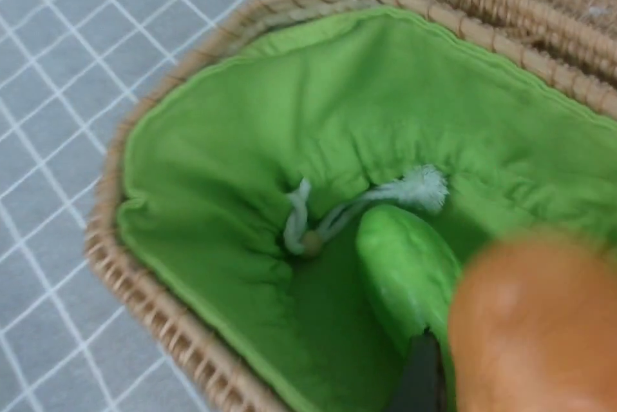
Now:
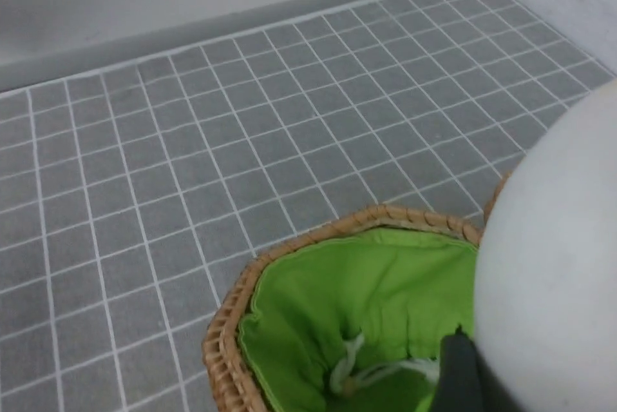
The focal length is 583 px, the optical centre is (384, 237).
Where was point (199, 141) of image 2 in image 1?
[58, 24]
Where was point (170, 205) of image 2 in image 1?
[51, 111]
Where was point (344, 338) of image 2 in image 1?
[285, 190]
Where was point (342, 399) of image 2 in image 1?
[309, 258]
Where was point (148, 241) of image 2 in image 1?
[41, 161]
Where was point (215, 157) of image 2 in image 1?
[83, 36]
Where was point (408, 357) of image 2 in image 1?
[372, 186]
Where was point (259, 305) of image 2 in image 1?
[140, 185]
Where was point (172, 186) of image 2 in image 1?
[46, 89]
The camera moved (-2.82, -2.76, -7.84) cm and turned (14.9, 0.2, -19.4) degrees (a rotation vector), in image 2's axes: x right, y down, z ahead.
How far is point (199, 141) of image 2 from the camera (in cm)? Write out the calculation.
In image 1: (58, 24)
Lens distortion: small
With the camera's turn undone = (58, 24) rotated by (-14.9, -0.2, 19.4) degrees = (139, 94)
Disparity in x = 139 − 199 = -60 px
Pixels from centre = 139 − 384 = -245 px
Depth = (focal length × move right − pixels from centre × move ahead) ÷ disparity = (583 × (-2.82) − (-245) × (-7.84)) ÷ (-60) = (-1644.06 − 1920.8) ÷ (-60) = -3564.86 ÷ (-60) = 59.4 cm
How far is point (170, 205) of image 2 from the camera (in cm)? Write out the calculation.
In image 1: (51, 111)
Lens distortion: small
With the camera's turn undone = (51, 111) rotated by (-14.9, -0.2, 19.4) degrees = (97, 163)
Disparity in x = 97 − 170 = -73 px
Pixels from centre = 97 − 384 = -287 px
Depth = (focal length × move right − pixels from centre × move ahead) ÷ disparity = (583 × (-2.82) − (-287) × (-7.84)) ÷ (-73) = (-1644.06 − 2250.08) ÷ (-73) = -3894.14 ÷ (-73) = 53.3 cm
